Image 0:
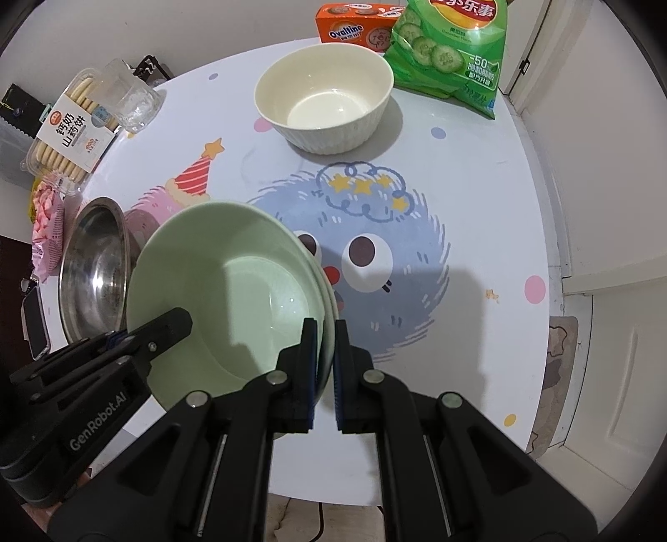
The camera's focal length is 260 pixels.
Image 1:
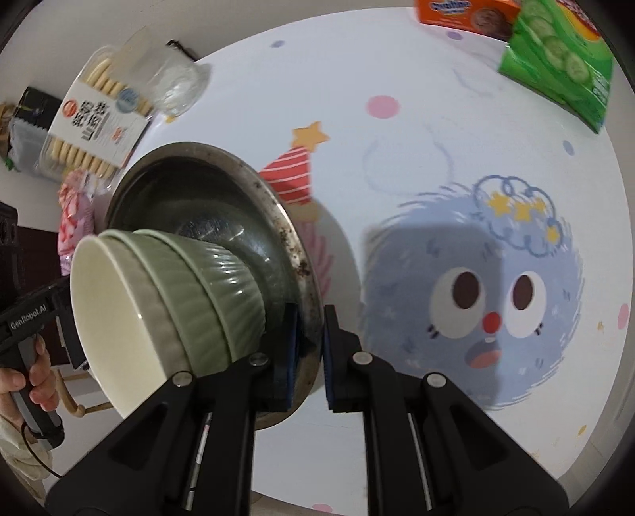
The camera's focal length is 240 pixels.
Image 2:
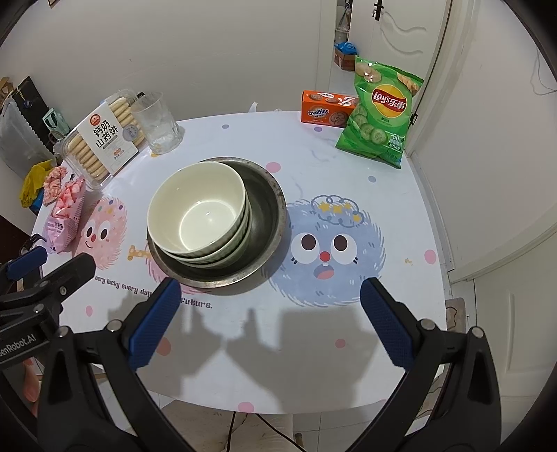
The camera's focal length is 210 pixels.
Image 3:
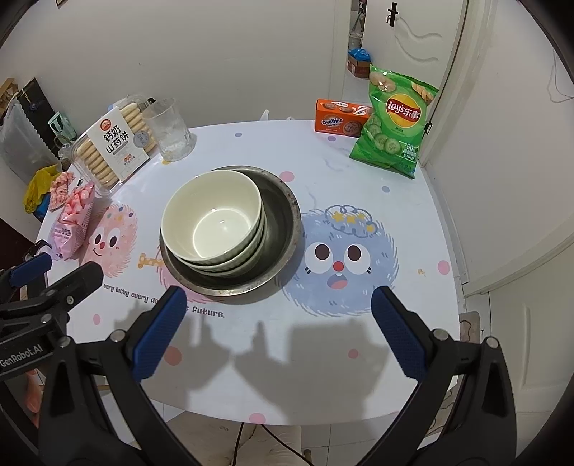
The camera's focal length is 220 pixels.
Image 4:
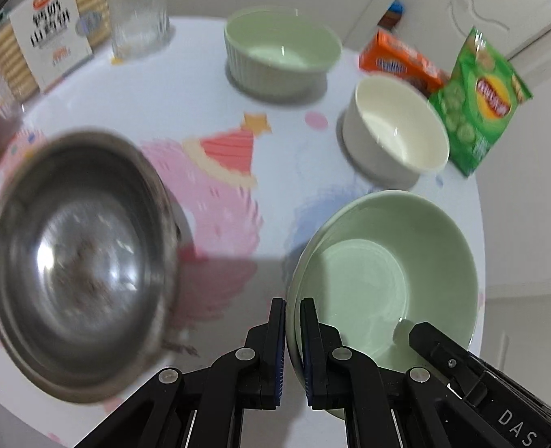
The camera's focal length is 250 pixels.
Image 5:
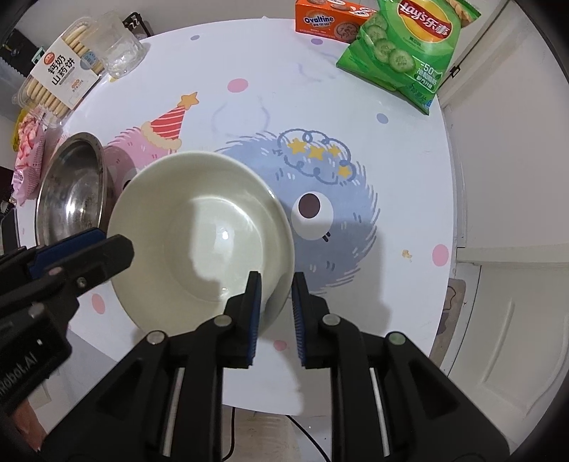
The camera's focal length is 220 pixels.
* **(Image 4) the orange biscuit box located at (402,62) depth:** 0.245 m
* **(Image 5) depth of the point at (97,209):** 0.156 m
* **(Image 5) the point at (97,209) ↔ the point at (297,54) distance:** 0.294 m
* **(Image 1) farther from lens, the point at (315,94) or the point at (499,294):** the point at (315,94)
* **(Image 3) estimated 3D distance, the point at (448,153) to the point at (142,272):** 1.536 m
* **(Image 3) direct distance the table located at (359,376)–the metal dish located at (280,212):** 0.247 m
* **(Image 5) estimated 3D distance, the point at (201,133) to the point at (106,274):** 0.185 m
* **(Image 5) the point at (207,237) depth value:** 0.148 m
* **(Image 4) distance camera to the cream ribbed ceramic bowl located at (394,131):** 0.260 m
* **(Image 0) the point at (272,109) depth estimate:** 0.195 m
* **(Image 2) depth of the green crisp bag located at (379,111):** 0.295 m
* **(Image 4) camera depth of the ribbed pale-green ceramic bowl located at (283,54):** 0.256 m
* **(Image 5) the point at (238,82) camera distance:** 0.221 m
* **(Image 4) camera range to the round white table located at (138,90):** 0.209 m
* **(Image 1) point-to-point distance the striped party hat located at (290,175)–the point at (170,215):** 0.094 m
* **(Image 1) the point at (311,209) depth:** 0.170 m
